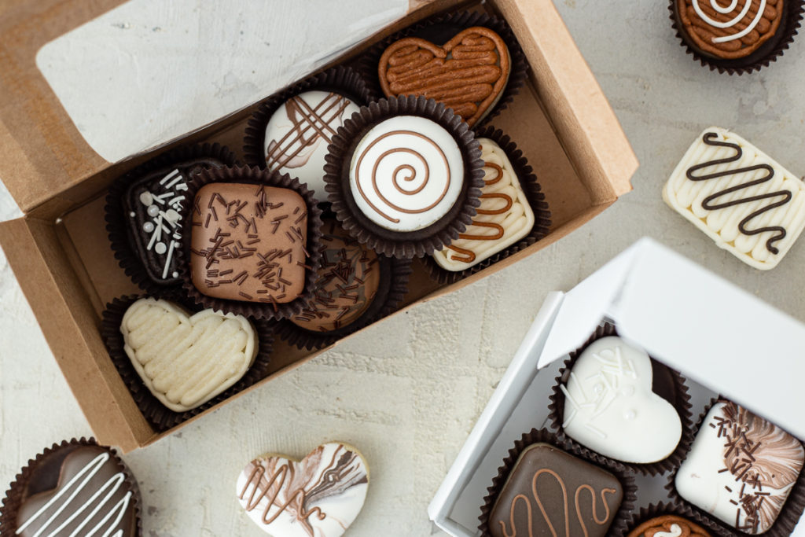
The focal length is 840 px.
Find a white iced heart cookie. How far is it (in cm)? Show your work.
Pixel: (186, 350)
Opposite edges: (123, 337), (250, 365)
Span in the image = √((250 - 123)² + (365 - 337)²) = 130 px
Real span ≈ 4.1 cm
Distance from the camera = focal length · real span / span in the image = 840 · 4.1 / 130 = 26.5 cm
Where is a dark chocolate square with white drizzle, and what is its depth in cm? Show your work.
Pixel: (160, 215)
Opposite edges: (148, 277), (173, 164)
Span in the image = √((173 - 148)² + (277 - 164)²) = 116 px
Real span ≈ 3.6 cm
Distance from the camera = focal length · real span / span in the image = 840 · 3.6 / 116 = 26.1 cm
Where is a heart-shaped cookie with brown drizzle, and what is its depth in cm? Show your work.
Pixel: (450, 71)
Opposite edges: (377, 68), (508, 73)
Span in the image = √((508 - 377)² + (73 - 68)²) = 131 px
Real span ≈ 4.1 cm
Distance from the camera = focal length · real span / span in the image = 840 · 4.1 / 131 = 26.3 cm
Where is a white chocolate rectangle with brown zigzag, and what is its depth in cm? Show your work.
Pixel: (491, 215)
Opposite edges: (467, 268), (510, 163)
Span in the image = √((510 - 467)² + (268 - 163)²) = 113 px
Real span ≈ 3.6 cm
Distance from the camera = focal length · real span / span in the image = 840 · 3.6 / 113 = 26.8 cm
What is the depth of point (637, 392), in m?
0.260
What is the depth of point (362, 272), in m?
0.266
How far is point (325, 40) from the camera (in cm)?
24.7
